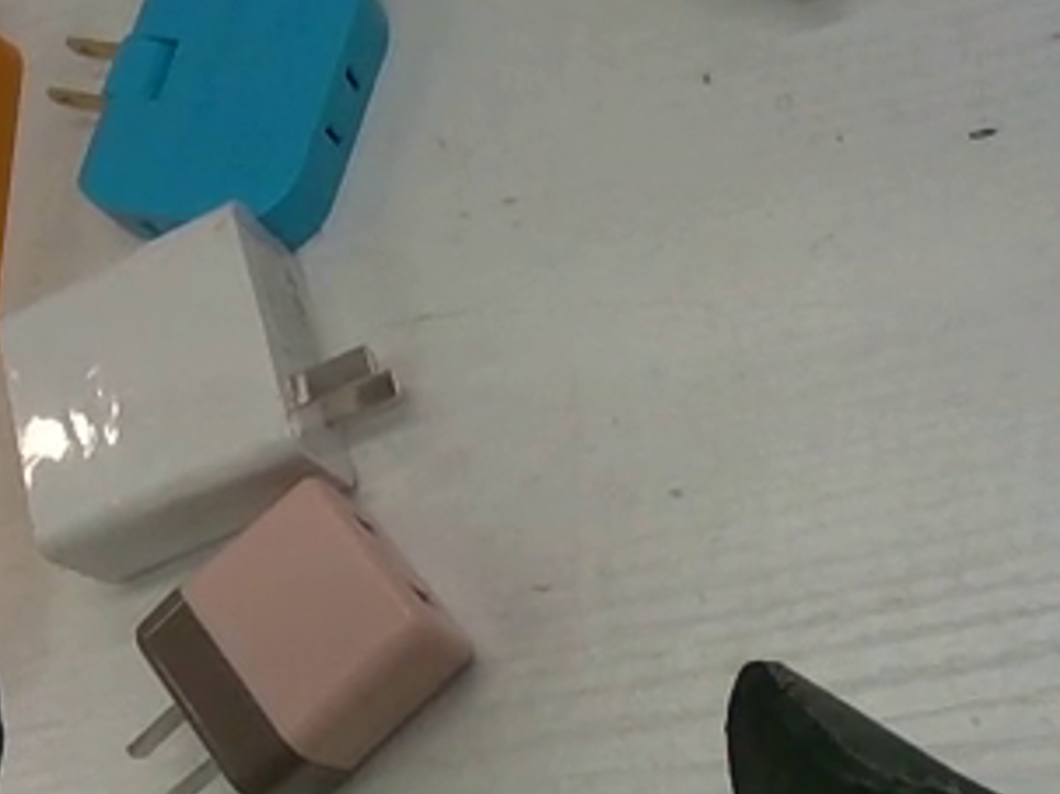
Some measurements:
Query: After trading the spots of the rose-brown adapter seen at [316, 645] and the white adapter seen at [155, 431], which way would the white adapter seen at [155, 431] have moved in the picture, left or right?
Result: right
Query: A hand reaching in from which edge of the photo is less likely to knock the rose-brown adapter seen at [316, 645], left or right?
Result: right
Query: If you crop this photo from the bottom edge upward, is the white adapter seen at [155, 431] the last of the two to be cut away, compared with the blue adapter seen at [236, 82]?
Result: no
